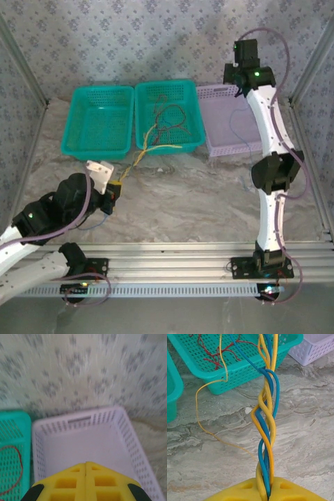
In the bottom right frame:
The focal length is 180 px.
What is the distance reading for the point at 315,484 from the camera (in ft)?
1.10

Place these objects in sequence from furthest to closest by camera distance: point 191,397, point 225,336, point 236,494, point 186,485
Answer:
point 225,336
point 191,397
point 186,485
point 236,494

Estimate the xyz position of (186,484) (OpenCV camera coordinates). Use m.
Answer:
(-0.113, 0.120, 0.328)

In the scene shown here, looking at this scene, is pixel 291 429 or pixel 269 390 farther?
pixel 291 429

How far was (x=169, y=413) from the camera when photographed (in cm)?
35.5

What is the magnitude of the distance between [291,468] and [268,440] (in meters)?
0.29

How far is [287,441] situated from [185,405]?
23.7cm

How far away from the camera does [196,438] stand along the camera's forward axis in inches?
14.81

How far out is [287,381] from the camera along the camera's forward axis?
0.47m

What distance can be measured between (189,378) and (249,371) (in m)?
0.16

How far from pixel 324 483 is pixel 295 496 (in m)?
0.31

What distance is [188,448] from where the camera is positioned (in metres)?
0.36

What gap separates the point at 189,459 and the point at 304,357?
1.225ft

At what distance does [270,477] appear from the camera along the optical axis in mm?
84

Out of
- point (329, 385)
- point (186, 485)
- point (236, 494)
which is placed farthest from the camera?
point (329, 385)

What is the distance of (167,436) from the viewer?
376mm

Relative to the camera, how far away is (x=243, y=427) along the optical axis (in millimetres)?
394

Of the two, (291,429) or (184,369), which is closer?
(291,429)

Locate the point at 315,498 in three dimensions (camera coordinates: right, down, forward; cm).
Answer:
(2.5, 3.1, 6.7)

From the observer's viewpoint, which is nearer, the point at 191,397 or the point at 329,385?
the point at 191,397

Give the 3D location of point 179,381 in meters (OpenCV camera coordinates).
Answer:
(-0.119, -0.061, 0.317)

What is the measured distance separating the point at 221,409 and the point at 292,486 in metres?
0.35

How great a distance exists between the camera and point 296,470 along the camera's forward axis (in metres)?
0.35
